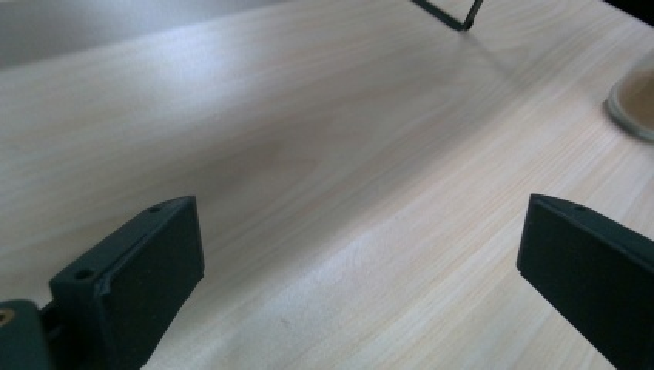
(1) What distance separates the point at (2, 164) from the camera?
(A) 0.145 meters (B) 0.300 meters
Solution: A
